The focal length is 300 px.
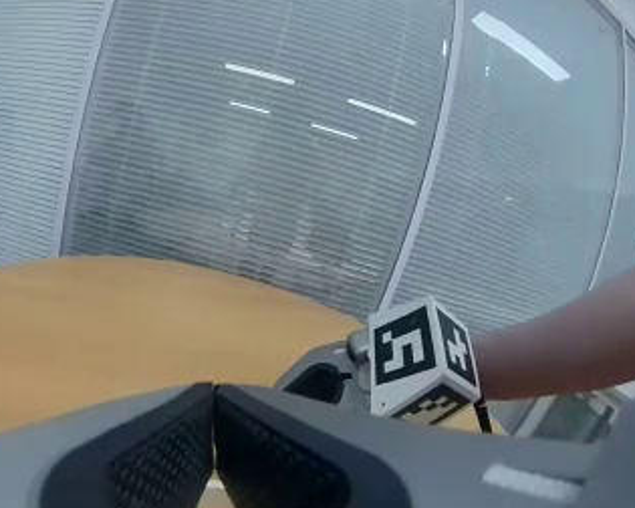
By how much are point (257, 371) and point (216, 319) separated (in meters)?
0.169

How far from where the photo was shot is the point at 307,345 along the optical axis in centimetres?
61.2

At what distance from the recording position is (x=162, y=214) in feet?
2.741

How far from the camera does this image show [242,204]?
34.93 inches

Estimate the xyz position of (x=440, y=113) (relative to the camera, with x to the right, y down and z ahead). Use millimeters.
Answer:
(419, -440, 964)

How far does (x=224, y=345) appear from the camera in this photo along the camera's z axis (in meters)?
0.486

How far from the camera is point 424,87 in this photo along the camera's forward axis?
940 mm

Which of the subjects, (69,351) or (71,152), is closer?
(69,351)

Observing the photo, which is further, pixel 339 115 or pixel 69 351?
pixel 339 115

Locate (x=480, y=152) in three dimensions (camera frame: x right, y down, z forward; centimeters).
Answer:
(57.4, -33.2, 102.8)

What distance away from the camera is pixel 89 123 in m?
0.711

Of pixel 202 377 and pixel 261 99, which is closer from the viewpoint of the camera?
pixel 202 377

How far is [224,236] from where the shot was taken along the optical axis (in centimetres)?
89.7

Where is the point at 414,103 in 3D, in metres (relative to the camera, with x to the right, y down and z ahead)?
(0.329, -0.466, 0.944)

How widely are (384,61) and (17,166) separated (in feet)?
4.184

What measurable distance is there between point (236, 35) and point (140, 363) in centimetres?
92.0

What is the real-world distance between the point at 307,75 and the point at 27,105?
0.938m

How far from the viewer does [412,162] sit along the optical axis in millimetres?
983

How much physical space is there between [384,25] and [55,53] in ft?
3.552

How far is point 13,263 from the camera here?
72.7cm

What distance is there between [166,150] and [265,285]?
1.679 feet
